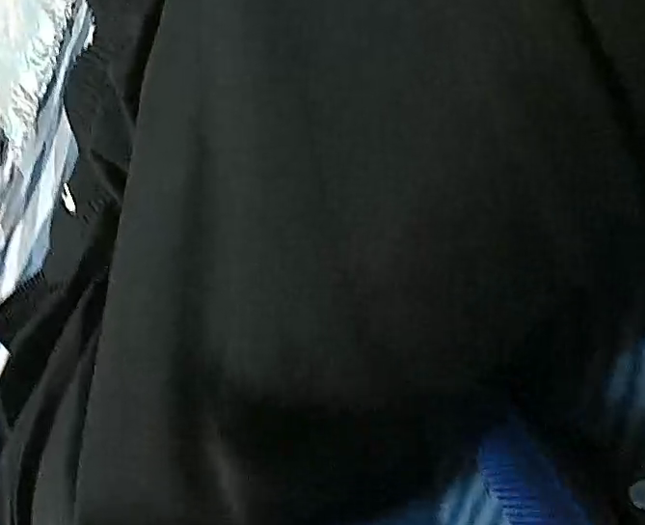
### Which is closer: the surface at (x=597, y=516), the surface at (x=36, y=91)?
The surface at (x=597, y=516)

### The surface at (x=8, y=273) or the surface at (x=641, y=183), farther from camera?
The surface at (x=8, y=273)

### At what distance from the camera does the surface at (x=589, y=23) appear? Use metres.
0.08 meters

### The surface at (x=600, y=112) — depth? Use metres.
0.08 meters

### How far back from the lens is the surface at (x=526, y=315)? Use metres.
0.10 meters

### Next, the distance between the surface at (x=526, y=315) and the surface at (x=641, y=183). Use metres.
0.03 meters

